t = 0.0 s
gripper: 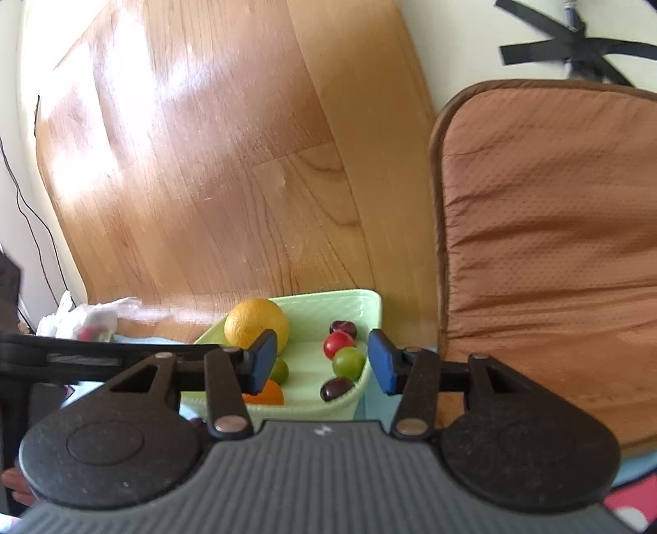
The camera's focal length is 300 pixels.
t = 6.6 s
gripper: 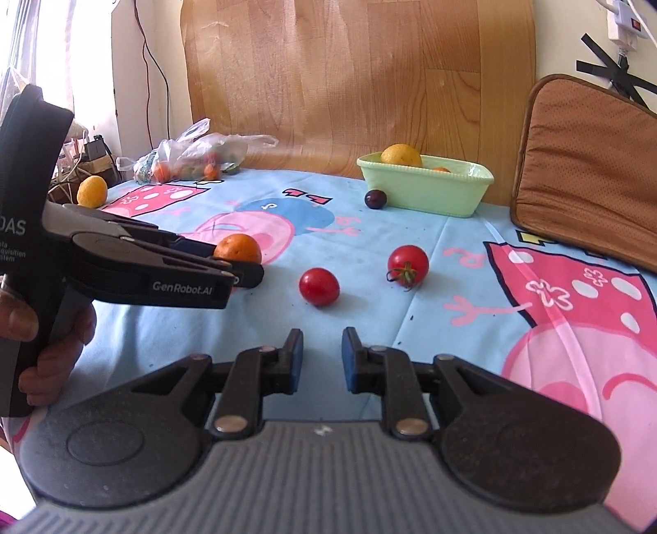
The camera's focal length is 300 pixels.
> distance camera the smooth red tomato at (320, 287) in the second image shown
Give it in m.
about 0.185 metres
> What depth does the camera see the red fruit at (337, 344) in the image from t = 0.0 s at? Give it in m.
about 0.268 metres
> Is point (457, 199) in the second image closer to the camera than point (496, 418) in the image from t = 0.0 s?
no
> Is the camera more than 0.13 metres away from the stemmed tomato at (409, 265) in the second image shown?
yes
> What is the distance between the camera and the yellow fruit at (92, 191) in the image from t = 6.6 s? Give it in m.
about 0.421 metres
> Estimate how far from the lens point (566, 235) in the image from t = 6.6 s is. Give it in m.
about 0.254 metres
